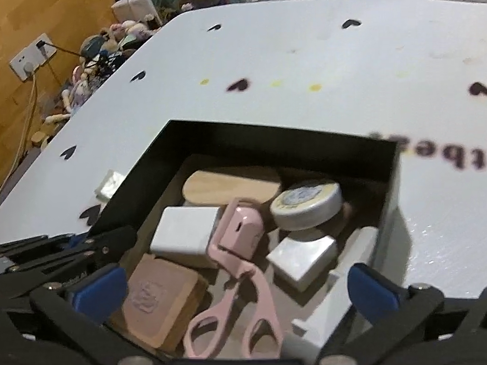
<question>Please provide the camera-relative position of the pink eyelash curler as an (x, y, z) triple in millimeters, using the convention x right, y down, z forward.</question>
<answer>(-1, 66, 230)</answer>
<question>Estimate the offset from the camera to the printed lid in millimeters, expressed along x right, y down, z forward.</question>
<answer>(44, 15, 229)</answer>
